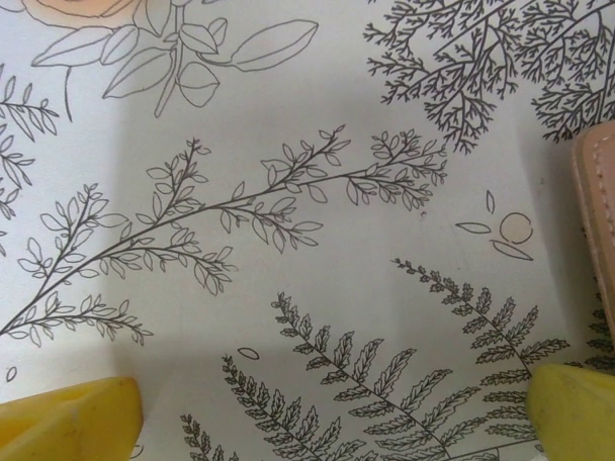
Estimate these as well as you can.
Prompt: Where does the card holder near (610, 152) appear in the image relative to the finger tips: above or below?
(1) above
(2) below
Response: 1

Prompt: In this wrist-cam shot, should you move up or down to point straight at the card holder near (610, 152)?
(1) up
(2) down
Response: 1

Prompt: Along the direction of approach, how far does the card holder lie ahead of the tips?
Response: 11 mm

